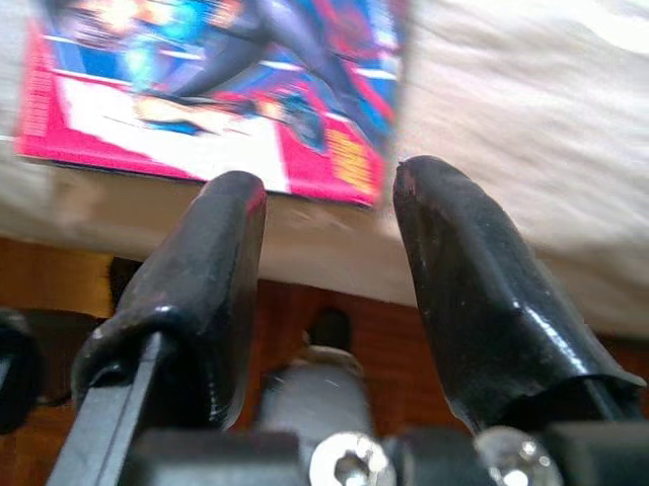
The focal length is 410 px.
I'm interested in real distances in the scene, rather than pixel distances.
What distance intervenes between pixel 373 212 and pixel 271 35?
118 millimetres

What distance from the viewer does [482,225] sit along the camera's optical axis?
0.213 feet

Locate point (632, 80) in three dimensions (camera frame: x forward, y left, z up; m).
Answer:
(0.220, -0.173, 0.087)

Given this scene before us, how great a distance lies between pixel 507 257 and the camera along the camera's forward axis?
0.060 metres

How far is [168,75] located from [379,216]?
0.489 ft

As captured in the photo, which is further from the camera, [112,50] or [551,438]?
[112,50]

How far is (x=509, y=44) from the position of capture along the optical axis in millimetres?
231

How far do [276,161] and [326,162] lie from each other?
0.094 feet

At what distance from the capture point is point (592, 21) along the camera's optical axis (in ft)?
0.740

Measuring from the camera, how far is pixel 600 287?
0.822 feet

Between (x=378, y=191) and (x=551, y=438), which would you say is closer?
(x=551, y=438)

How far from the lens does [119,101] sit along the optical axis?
23.5 cm

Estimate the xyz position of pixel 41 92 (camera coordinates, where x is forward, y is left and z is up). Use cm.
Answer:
(23.7, 16.3, 8.6)

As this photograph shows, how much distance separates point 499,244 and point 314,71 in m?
0.199

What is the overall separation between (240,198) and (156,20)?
8.37 inches

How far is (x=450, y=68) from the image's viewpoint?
0.233 meters

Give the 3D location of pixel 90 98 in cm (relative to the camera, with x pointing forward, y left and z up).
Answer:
(23.7, 13.4, 8.2)

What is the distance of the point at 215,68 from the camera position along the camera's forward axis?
23.4cm

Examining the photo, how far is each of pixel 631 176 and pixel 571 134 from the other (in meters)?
0.039

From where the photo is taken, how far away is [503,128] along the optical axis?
0.753 ft
